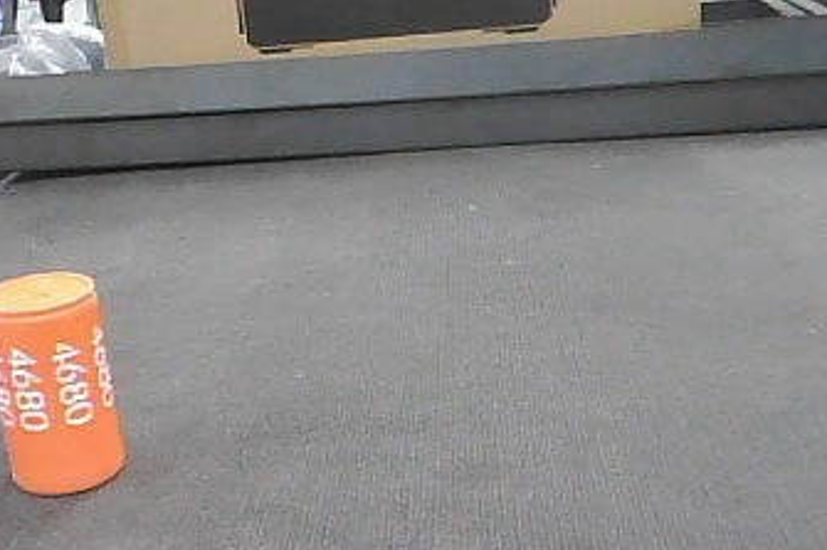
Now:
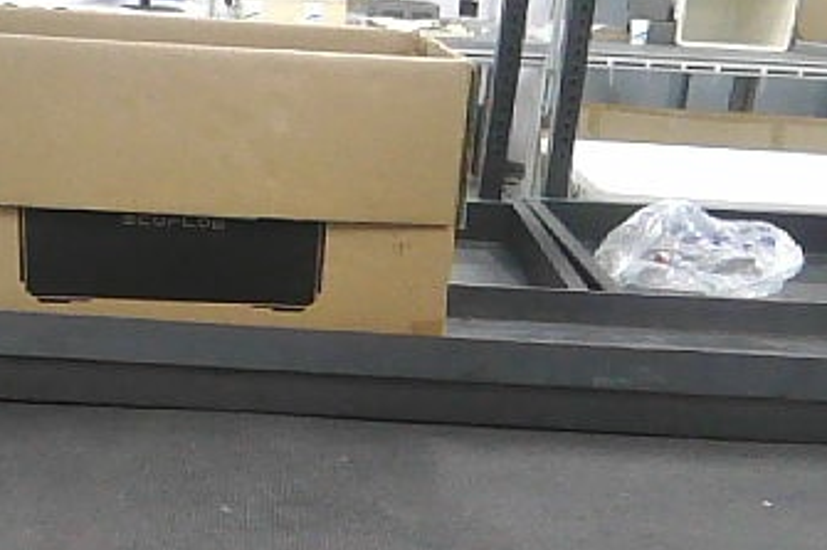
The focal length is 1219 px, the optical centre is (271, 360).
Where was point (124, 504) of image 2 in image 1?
[366, 215]
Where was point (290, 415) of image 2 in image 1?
[533, 144]
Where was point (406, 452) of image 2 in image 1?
[666, 156]
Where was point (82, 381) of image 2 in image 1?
[312, 129]
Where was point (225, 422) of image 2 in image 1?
[465, 155]
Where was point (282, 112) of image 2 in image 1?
out of view
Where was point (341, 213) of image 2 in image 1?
out of view
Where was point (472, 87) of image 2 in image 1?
out of view
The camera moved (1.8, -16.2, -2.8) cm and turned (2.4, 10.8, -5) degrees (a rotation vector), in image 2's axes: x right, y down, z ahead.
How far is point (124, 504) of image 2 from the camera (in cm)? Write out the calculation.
Match in image 1: (366, 215)
Lens distortion: small
Corrected for the turn = (366, 215) rotated by (-2.4, -10.8, 5) degrees = (146, 265)
Disparity in y = 265 − 504 = -239 px
Pixels from centre = 265 − 360 = -95 px
Depth = (focal length × move down − pixels from centre × move ahead) / disparity = (1219 × (-16.2) − (-95) × (-2.8)) / (-239) = (-19747.8 − 266) / (-239) = -20013.8 / (-239) = 83.7 cm
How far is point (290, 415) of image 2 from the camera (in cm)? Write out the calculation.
Match in image 1: (533, 144)
Lens distortion: small
Corrected for the turn = (533, 144) rotated by (-2.4, -10.8, 5) degrees = (314, 214)
Disparity in y = 214 − 415 = -201 px
Pixels from centre = 214 − 360 = -146 px
Depth = (focal length × move down − pixels from centre × move ahead) / disparity = (1219 × (-16.2) − (-146) × (-2.8)) / (-201) = (-19747.8 − 408.8) / (-201) = -20156.6 / (-201) = 100.3 cm
